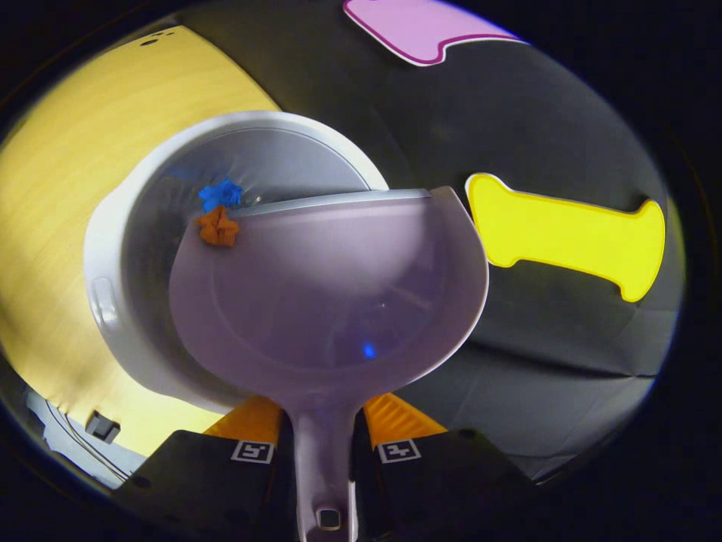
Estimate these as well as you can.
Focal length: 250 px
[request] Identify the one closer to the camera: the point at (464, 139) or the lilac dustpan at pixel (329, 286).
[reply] lilac dustpan at pixel (329, 286)
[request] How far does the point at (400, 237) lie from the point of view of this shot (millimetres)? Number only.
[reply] 175
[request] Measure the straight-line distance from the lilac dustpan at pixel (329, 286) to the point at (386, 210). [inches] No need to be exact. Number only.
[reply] 3
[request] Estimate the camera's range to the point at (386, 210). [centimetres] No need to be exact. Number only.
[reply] 17
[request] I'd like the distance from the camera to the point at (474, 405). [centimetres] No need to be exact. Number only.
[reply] 44
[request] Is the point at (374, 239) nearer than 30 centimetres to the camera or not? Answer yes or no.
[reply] yes
